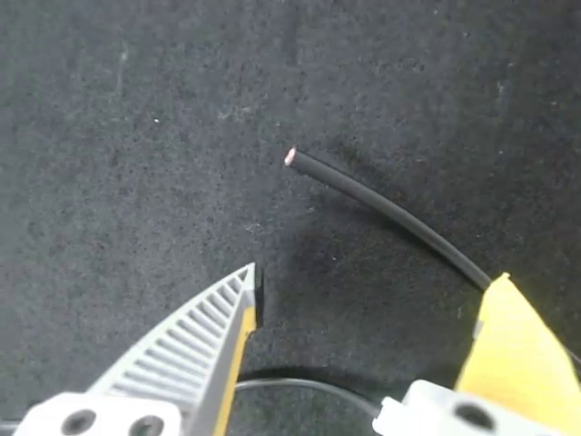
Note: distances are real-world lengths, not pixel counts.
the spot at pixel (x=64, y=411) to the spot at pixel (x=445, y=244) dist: 0.114 m
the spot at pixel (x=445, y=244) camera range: 0.135 m
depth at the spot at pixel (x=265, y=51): 0.129 m
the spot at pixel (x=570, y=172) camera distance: 0.132 m
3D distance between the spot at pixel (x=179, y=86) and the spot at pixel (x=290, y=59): 0.036 m
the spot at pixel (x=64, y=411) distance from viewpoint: 0.069 m
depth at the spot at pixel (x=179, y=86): 0.131 m
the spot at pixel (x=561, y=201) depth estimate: 0.133 m
